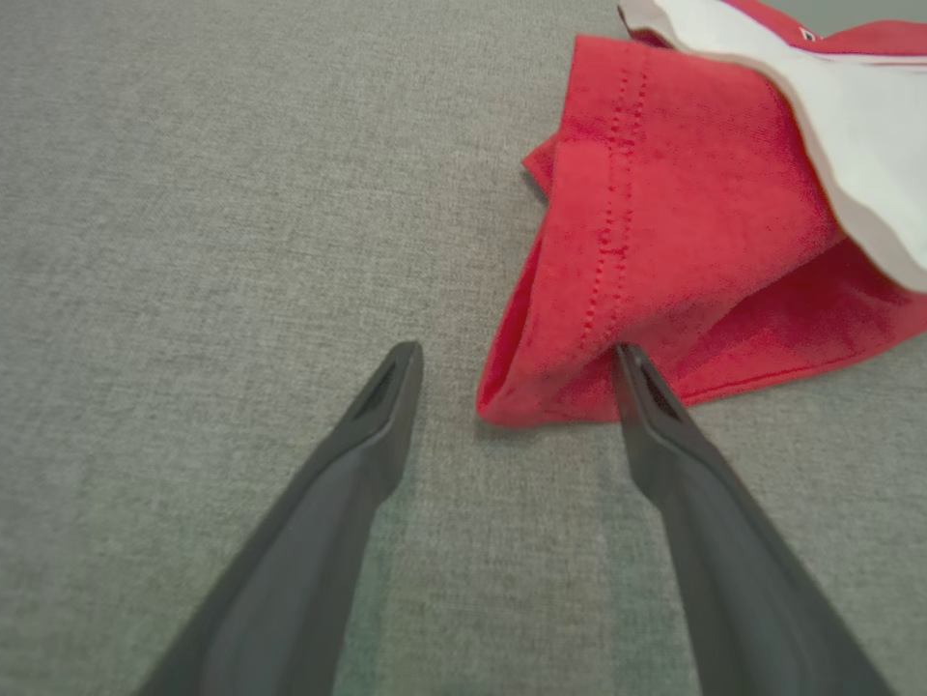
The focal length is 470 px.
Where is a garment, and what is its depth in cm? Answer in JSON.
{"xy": [698, 262], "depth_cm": 10.3}
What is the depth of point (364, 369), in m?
0.114
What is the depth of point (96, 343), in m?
0.107
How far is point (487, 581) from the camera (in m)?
0.096
